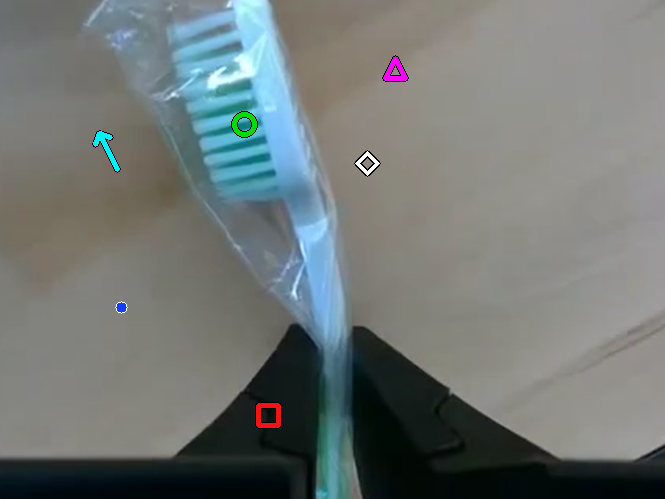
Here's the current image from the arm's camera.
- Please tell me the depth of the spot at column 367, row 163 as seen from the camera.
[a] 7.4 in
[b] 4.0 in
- [b]
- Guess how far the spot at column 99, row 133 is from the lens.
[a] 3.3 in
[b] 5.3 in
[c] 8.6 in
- [a]
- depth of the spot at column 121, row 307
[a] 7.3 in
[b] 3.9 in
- [b]
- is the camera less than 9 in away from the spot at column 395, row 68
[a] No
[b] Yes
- [b]
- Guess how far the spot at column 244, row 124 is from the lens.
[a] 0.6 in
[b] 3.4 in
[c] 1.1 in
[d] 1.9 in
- [b]
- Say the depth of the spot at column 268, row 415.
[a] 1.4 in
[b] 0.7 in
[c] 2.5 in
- [c]
